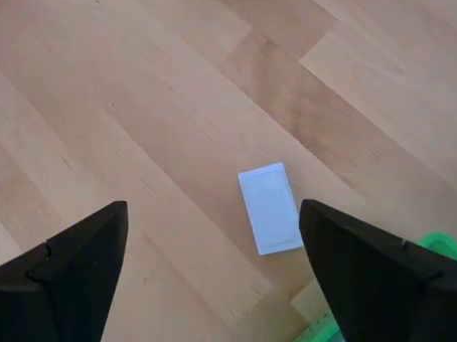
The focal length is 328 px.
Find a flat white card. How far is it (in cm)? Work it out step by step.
Pixel: (271, 208)
Edges: (260, 167), (282, 250)
Size in the image = sqrt((282 - 260)**2 + (250 - 167)**2) = 86 px
Real size ~ 6.2 cm
Distance from the camera = focal length * real size / size in the image = 328 * 6.2 / 86 = 23.6 cm
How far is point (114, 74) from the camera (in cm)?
29.7
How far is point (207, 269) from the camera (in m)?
0.26
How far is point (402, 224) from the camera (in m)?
0.23
